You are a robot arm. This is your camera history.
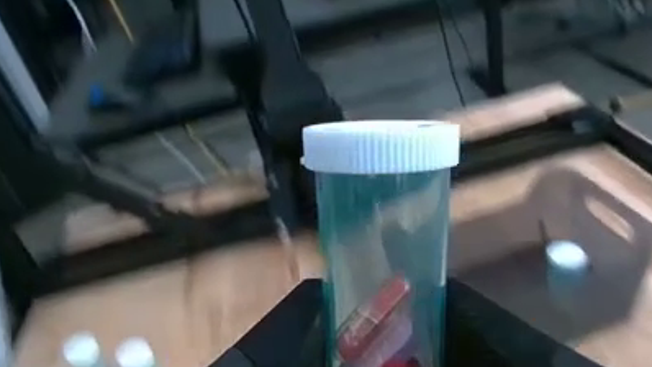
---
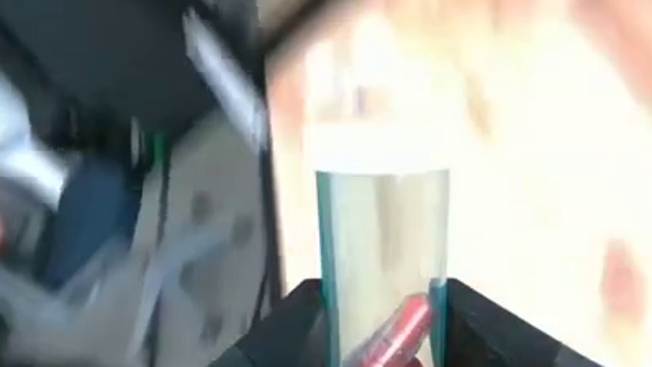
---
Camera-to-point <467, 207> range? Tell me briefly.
I'd estimate 14.4 inches.
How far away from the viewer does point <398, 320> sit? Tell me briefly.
Looks like 3.6 inches.
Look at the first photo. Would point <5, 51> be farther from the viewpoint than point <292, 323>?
yes
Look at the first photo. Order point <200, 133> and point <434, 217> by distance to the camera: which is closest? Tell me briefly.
I'd say point <434, 217>.
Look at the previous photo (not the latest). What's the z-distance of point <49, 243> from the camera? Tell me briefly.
About 25.8 inches from the camera.
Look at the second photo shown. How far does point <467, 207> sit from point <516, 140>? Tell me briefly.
Somewhere around 2.2 inches.
